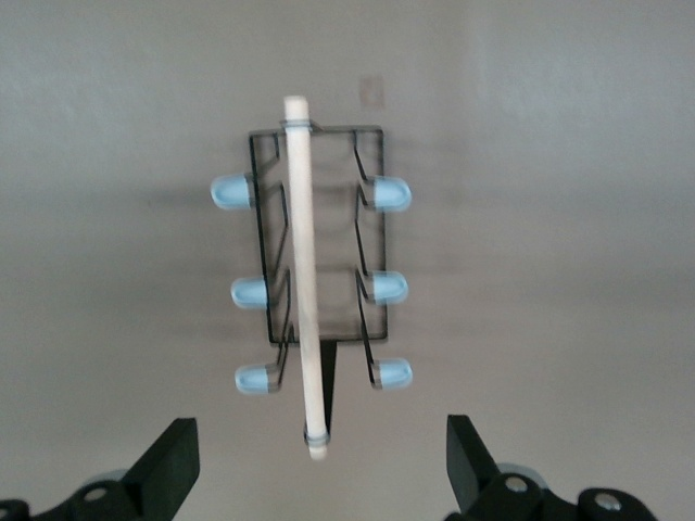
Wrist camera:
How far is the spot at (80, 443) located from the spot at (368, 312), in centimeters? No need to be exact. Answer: 39 cm
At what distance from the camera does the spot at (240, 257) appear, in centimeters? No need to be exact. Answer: 45 cm
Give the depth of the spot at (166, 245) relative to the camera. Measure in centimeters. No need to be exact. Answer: 45 cm
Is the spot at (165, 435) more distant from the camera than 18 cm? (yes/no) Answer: no
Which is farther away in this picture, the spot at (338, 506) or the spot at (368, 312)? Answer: the spot at (338, 506)
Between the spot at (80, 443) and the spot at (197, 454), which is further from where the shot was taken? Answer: the spot at (80, 443)
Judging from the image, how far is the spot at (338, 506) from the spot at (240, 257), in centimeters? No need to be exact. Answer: 35 cm
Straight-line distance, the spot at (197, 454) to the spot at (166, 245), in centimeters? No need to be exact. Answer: 34 cm
